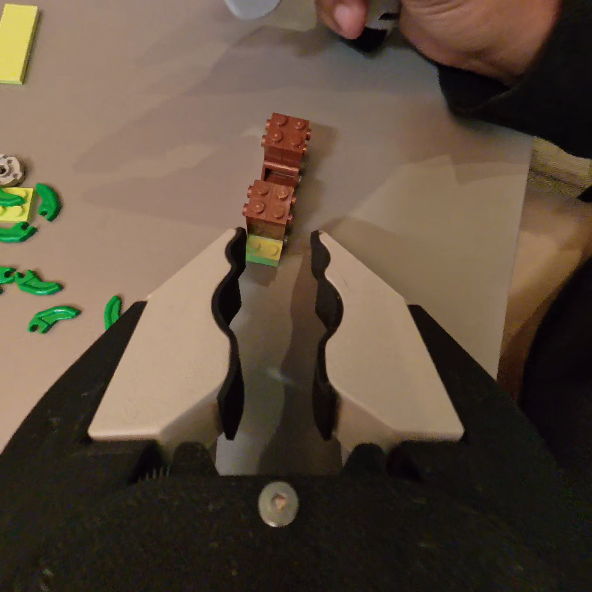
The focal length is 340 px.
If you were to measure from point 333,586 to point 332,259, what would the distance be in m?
0.085

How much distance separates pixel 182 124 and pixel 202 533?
0.571 ft

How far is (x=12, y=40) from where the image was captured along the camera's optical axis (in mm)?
159

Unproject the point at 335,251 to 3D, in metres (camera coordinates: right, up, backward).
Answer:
(0.013, 0.016, -0.118)

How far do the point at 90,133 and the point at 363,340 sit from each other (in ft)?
0.546

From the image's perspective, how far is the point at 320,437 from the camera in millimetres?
147

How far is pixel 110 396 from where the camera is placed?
7.0cm

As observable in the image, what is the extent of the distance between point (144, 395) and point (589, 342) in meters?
0.172

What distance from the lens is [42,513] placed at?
54mm

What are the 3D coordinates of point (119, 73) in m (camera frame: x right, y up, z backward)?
(-0.093, 0.118, -0.167)

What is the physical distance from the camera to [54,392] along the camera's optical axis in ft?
0.231

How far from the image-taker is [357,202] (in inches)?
6.66

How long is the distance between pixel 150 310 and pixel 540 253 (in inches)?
8.85

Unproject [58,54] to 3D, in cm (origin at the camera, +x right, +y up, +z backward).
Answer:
(-12.5, 12.8, -16.5)

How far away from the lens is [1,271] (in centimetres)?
14.0

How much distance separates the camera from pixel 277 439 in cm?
14.4

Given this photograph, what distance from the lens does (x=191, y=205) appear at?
0.159 metres

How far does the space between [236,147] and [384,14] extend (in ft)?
0.329
